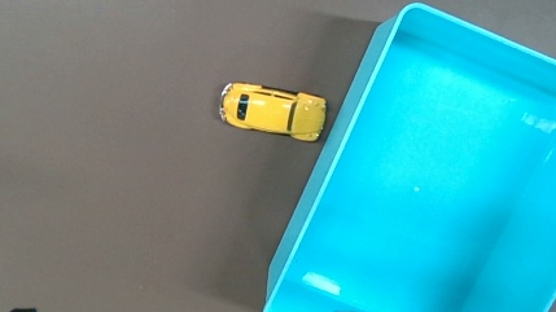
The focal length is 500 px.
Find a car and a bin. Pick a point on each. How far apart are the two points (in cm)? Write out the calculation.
Car: at (274, 110), depth ≈ 50.5 cm
Bin: at (454, 218), depth ≈ 55.0 cm
Offset in the image plane ≈ 23.4 cm
Depth offset = 55.0 - 50.5 = 4.5 cm
Distance = sqrt(offset in the image plane^2 + depth offset^2) = sqrt(23.4^2 + 4.5^2) = 23.8 cm
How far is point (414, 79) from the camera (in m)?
0.525
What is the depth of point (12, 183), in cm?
56.2
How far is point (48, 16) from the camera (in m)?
0.528
